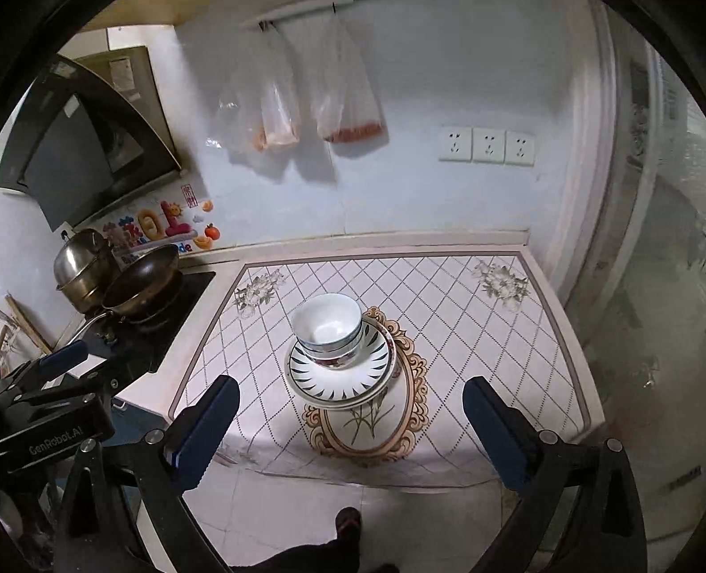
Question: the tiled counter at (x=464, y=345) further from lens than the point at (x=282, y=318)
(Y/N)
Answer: N

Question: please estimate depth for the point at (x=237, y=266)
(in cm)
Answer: 82.9 centimeters

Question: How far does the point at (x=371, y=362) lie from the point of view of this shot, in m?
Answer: 0.467 meters

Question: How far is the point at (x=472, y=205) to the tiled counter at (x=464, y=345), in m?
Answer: 0.387 meters

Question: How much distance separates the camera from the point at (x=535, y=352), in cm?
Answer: 44.6 centimeters

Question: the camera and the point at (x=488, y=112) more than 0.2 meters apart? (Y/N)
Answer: Y

